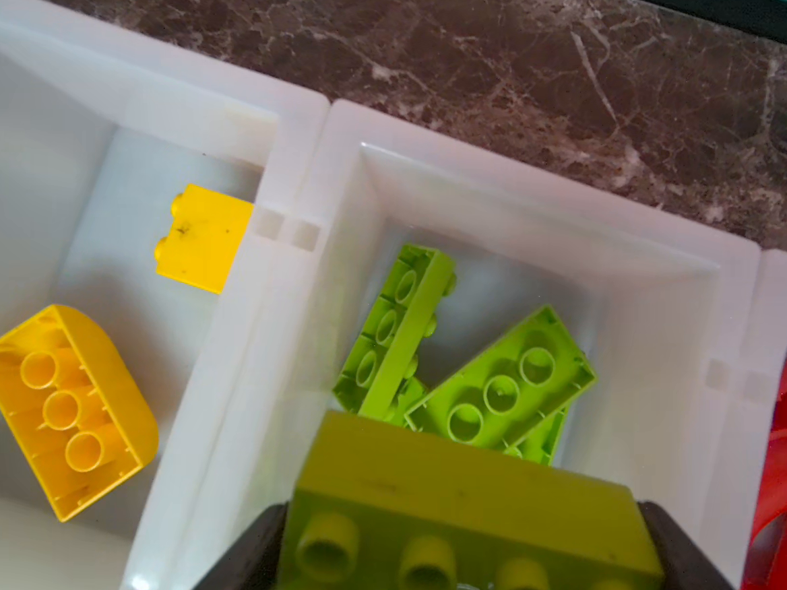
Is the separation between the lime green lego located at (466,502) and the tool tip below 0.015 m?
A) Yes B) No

B)

